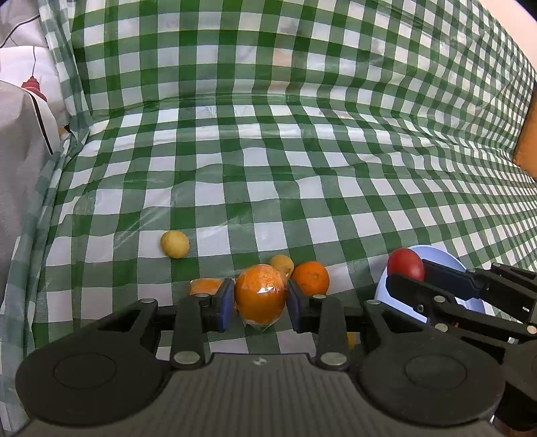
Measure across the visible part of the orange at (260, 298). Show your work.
Real size ≈ 3.6 cm
Opposite edges: (259, 264), (261, 325)
Size in pixels = sqrt((261 - 259)^2 + (325 - 264)^2) = 61 px
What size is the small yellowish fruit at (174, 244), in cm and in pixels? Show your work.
Real size ≈ 2.7 cm
Opposite edges: (160, 244), (189, 244)
Size in pixels = 189 - 160 = 29 px
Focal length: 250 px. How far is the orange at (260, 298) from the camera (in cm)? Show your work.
Depth = focal length * real size / size in pixels = 250 * 3.6 / 61 = 14.8 cm
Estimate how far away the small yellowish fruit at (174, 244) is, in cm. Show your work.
Depth = focal length * real size / size in pixels = 250 * 2.7 / 29 = 23.3 cm
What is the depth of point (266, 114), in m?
0.38
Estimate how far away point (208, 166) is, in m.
0.30
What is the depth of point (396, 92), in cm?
41.8
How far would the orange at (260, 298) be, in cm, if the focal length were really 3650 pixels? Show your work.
Depth = focal length * real size / size in pixels = 3650 * 3.6 / 61 = 215.4 cm
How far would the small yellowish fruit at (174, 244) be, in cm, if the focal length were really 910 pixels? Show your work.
Depth = focal length * real size / size in pixels = 910 * 2.7 / 29 = 84.7 cm
